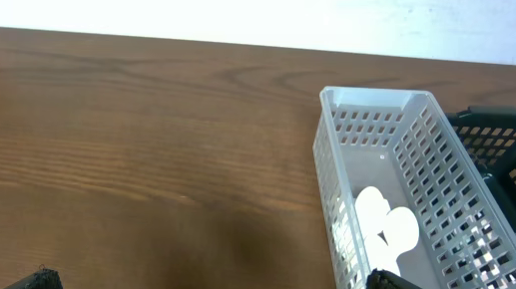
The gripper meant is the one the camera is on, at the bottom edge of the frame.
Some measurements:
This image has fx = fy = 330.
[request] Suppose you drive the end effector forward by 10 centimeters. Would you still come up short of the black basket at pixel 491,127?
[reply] Yes
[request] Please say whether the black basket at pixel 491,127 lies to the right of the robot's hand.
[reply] Yes
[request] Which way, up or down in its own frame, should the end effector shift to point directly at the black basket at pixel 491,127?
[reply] Down
